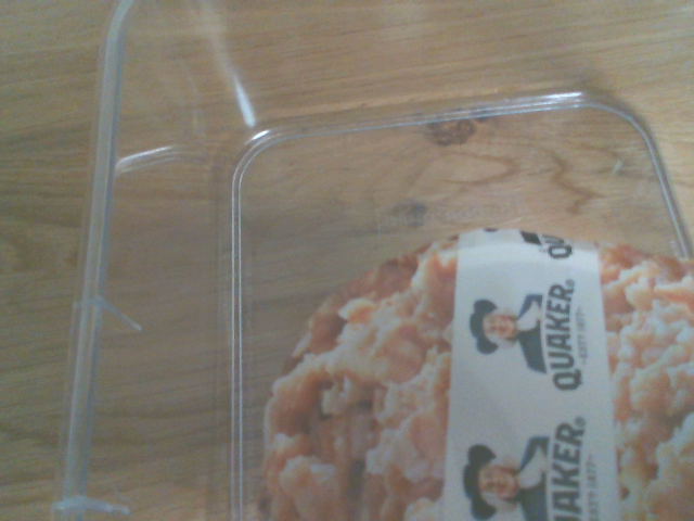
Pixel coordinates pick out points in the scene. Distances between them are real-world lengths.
- For the log: distance between pixel <215, 195> and pixel <613, 134>? No need to be exact.
- 16 centimetres
- camera distance: pixel <397, 76> less than pixel <166, 348>?
- nope
- Determine whether pixel <215, 195> is located at a distance greater than 20 centimetres from the camera.
- yep
- 12 centimetres: is pixel <613, 134> farther than that from the camera?
- yep
- Let me know the depth of pixel <625, 170>. No need to be exact.
- 26 centimetres
- From the camera, how far is pixel <178, 431>? No need to be exact.
- 23 centimetres
- Straight-line distance, pixel <178, 431> to pixel <625, 170>? No need to be exact.
- 19 centimetres
